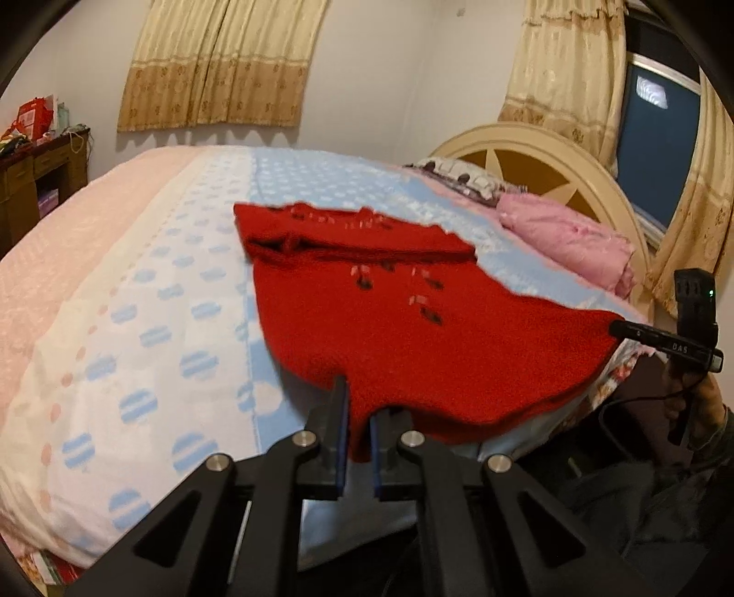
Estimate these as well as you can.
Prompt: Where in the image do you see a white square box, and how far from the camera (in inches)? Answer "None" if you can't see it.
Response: None

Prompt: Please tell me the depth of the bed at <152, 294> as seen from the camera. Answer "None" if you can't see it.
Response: 9.2in

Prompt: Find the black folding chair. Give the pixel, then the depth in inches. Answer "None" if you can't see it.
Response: None

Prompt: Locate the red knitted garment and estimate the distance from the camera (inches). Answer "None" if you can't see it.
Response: <390, 331>, 10.1in

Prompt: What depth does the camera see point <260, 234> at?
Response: 13.4in

